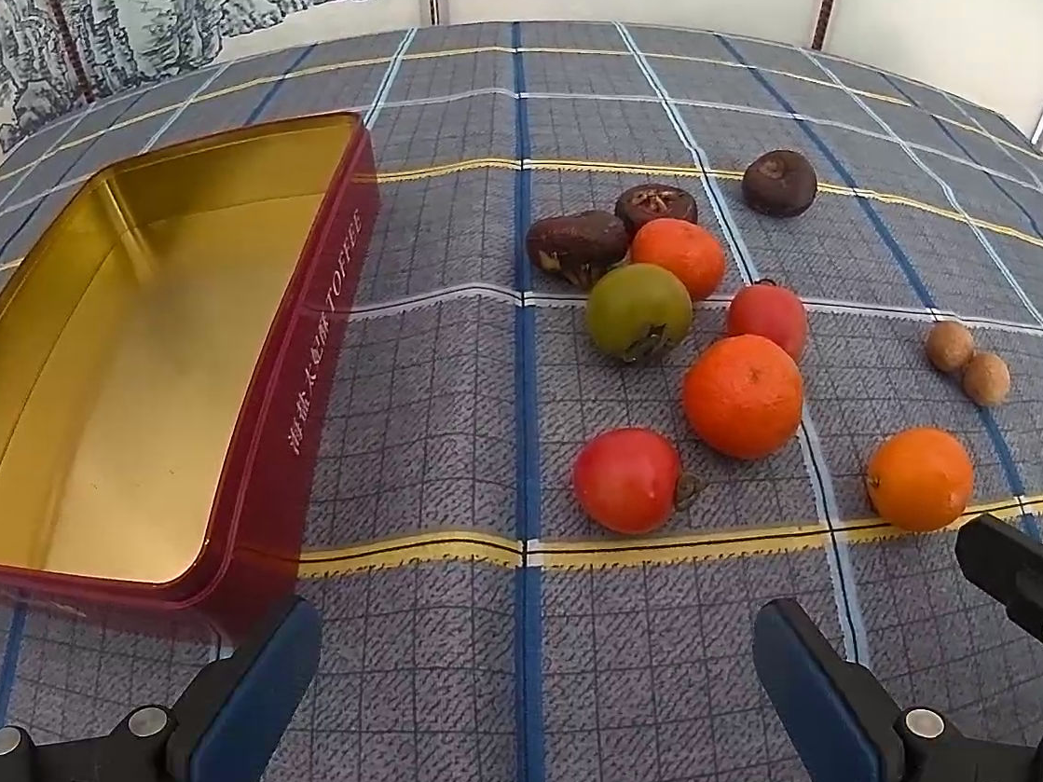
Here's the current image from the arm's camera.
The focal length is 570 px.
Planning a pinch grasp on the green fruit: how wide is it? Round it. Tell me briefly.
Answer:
4 centimeters, roughly.
